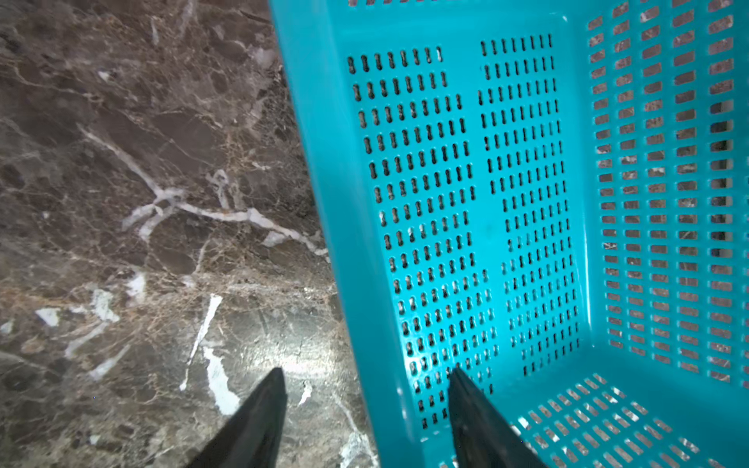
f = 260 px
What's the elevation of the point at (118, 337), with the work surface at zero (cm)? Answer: 0.0
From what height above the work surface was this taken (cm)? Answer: 16.9
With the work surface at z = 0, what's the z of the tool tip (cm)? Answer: 8.4
